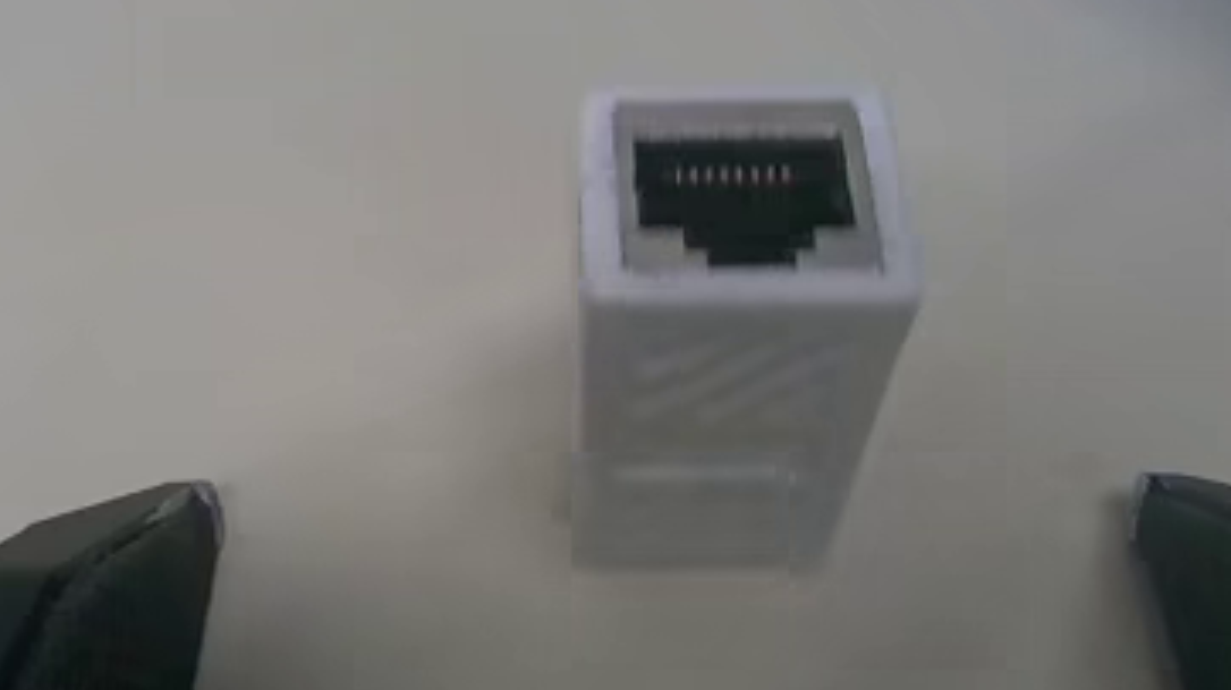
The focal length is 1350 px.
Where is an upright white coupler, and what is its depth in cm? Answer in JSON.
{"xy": [746, 321], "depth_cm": 8.1}
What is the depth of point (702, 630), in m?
0.100
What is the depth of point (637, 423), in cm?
8.9
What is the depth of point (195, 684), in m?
0.096
